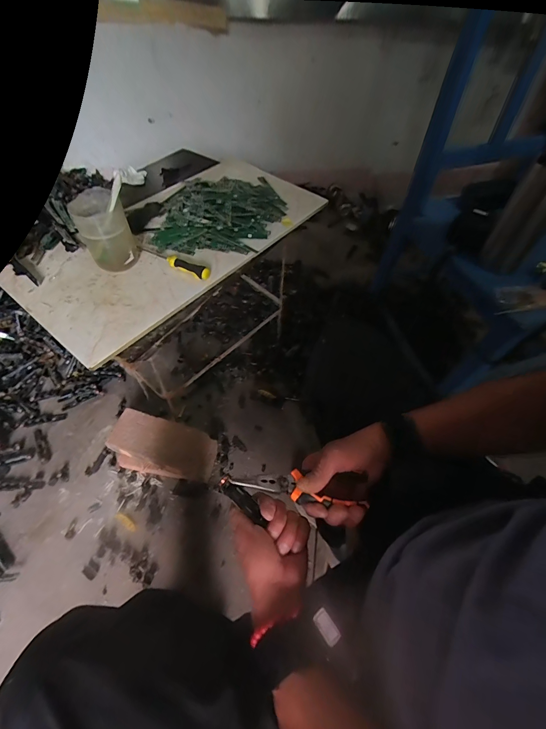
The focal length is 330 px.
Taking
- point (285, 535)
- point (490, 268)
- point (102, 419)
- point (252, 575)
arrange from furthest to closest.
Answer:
point (102, 419)
point (490, 268)
point (285, 535)
point (252, 575)

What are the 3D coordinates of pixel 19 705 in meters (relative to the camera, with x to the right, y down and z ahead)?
(-0.182, 0.244, 0.234)

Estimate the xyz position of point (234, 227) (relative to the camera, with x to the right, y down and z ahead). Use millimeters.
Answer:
(-73, -260, 619)

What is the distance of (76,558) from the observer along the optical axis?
679 millimetres

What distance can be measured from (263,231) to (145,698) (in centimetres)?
64.2

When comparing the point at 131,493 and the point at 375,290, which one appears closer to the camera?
the point at 131,493

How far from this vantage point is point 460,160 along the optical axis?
0.643 metres

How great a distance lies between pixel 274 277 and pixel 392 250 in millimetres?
415

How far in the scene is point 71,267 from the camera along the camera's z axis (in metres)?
0.557

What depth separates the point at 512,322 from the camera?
0.543 meters

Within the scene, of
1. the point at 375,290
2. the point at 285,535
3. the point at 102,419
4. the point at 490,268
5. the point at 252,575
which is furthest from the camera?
the point at 375,290

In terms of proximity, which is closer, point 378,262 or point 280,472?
point 280,472

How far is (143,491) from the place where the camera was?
2.499 ft

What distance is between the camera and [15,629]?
610 mm

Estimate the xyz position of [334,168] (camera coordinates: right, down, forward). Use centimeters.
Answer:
(22.4, -71.6, 119.3)

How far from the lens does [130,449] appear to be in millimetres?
735

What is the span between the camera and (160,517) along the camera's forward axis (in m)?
0.727

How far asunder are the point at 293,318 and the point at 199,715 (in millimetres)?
851

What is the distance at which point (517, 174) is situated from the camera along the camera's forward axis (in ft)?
2.169

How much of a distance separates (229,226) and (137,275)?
7.60 inches

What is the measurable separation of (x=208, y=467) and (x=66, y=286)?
480 mm

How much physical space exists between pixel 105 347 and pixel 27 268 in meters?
0.230
